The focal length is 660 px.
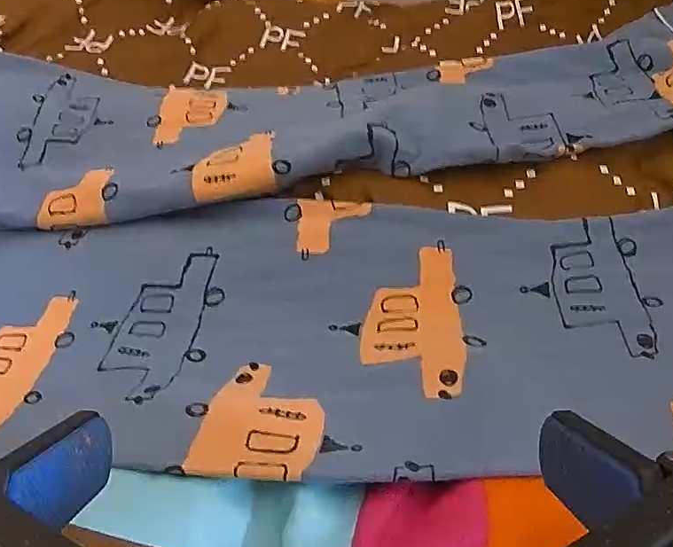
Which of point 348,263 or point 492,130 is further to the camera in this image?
point 492,130

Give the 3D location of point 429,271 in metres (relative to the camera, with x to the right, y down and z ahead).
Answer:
(0.042, -0.001, 0.300)

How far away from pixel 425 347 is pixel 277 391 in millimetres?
60

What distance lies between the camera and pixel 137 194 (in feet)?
1.103

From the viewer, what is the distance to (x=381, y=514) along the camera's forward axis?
0.188m

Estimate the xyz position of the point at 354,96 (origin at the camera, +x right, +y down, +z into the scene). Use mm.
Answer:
(11, -112, 411)

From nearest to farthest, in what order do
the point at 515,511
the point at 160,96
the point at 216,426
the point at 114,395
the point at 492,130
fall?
1. the point at 515,511
2. the point at 216,426
3. the point at 114,395
4. the point at 492,130
5. the point at 160,96

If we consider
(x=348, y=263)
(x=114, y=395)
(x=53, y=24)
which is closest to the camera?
(x=114, y=395)

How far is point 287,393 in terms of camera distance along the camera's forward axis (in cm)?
24.0

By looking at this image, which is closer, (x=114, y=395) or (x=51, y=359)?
(x=114, y=395)

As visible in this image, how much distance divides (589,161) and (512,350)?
135mm

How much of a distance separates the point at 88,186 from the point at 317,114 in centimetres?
14.4

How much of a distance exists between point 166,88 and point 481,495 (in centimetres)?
40.2

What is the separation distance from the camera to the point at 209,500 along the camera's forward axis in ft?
0.649

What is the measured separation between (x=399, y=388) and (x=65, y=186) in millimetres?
224

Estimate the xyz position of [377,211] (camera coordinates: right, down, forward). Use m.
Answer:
(0.020, -0.030, 0.323)

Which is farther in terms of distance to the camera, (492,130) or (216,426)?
(492,130)

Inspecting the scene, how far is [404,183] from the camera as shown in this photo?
13.13 inches

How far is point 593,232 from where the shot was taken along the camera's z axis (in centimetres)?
30.1

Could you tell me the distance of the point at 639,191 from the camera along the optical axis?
1.042ft

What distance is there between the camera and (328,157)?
1.081ft

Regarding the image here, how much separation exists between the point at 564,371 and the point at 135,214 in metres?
0.226

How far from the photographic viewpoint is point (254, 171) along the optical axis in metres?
0.333
